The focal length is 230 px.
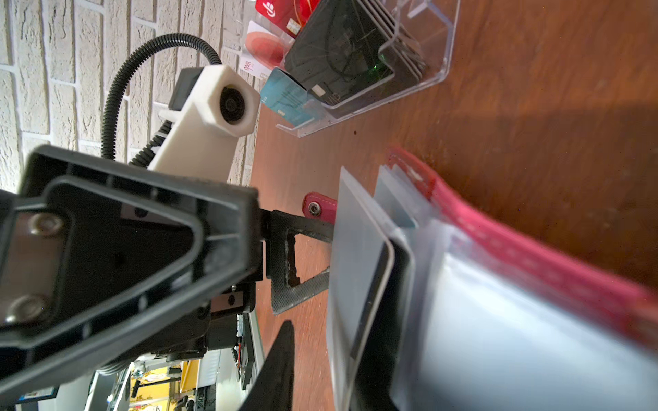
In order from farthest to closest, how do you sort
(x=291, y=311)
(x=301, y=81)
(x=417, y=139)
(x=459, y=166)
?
1. (x=291, y=311)
2. (x=301, y=81)
3. (x=417, y=139)
4. (x=459, y=166)

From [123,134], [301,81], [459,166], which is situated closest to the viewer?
[459,166]

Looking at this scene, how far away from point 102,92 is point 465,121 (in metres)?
0.721

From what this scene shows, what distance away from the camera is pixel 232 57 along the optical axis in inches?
23.56

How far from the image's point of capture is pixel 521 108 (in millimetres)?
77

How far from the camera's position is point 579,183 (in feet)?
0.207

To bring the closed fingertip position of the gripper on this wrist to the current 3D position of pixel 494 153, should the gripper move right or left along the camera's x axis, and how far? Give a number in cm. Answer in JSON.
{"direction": "right", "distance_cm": 6.6}

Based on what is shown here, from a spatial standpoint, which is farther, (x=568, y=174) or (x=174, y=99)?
(x=174, y=99)

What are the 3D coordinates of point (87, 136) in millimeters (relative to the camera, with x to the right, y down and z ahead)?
(-524, -140, 533)

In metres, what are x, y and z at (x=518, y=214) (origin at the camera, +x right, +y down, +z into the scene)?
(0.066, 0.004, 0.075)

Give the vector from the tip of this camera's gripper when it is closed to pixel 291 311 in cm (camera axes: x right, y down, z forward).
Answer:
(-2.5, 6.2, 15.6)

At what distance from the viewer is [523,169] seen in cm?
7.5

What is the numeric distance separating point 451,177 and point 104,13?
73.8 centimetres

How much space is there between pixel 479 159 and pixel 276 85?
0.563 ft

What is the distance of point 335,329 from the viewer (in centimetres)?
10.0

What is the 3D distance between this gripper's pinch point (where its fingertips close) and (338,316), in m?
0.013

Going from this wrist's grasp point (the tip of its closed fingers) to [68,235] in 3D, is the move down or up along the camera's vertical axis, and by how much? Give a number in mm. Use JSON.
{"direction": "up", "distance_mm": 41}

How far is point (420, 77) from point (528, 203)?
0.070 metres

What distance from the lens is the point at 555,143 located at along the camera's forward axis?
0.225 feet

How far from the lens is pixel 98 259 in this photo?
0.239ft

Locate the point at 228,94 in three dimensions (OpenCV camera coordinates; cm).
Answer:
(-5.1, -5.8, 13.5)

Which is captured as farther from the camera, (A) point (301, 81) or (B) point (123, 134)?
(B) point (123, 134)

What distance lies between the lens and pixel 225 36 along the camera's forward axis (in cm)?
58.1

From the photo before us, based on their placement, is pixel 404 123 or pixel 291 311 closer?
pixel 404 123

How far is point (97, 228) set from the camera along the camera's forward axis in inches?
2.93

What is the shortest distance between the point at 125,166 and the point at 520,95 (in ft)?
0.409

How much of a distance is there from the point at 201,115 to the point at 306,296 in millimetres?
117
